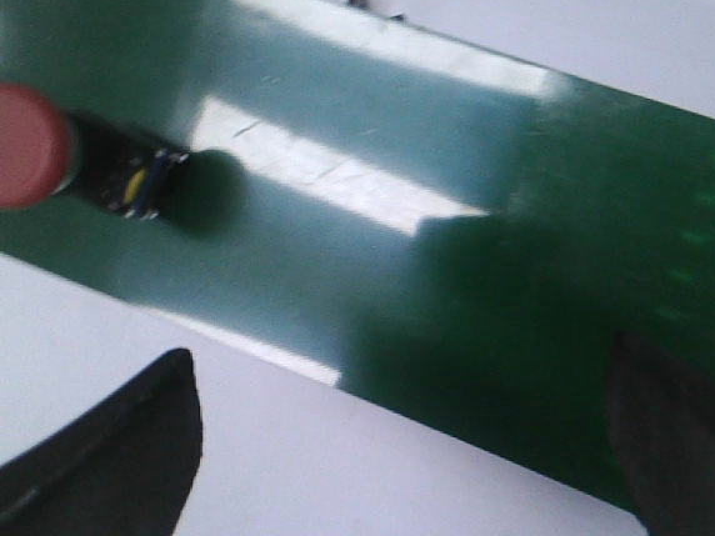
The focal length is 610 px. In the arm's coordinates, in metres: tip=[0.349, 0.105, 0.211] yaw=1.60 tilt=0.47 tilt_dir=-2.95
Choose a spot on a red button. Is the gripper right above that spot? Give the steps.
Red button: pixel (34, 130)
Where the gripper would land: (435, 338)
Error right in the picture ≈ -0.114 m
Error up in the picture ≈ 0.067 m
Picture right, in the arm's axes = (cos(yaw), sin(yaw)) = (cos(1.60), sin(1.60)) = (-0.029, 1.000)
Picture up, in the arm's axes = (-sin(yaw), cos(yaw)) = (-1.000, -0.029)
Move = error right · picture right + error up · picture up = -0.114 · (-0.029, 1.000) + 0.067 · (-1.000, -0.029) = (-0.064, -0.116) m
Goal = tip + move = (0.349, 0.105) + (-0.064, -0.116) = (0.285, -0.011) m
Length of the move = √((-0.064)² + (-0.116)²) = 0.132 m
Lined up (within 0.02 m)? 0.132 ≥ 0.02, so no
